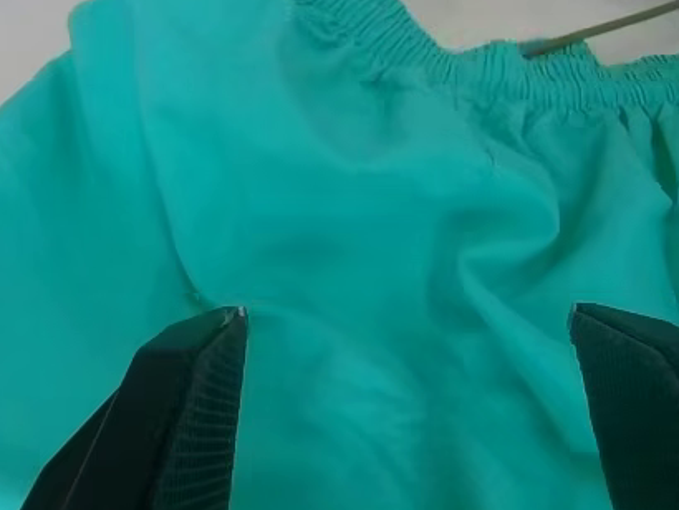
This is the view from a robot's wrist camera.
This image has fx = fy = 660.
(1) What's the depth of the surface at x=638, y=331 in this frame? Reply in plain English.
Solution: Depth: 84 millimetres.
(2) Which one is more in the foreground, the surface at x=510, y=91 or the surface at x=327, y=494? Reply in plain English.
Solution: The surface at x=327, y=494 is nearer.
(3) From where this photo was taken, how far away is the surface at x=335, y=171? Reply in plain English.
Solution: Maybe 181 millimetres.
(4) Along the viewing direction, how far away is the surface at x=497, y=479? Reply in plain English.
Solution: Approximately 161 millimetres.
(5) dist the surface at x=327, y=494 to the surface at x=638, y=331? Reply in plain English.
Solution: They're about 103 millimetres apart.
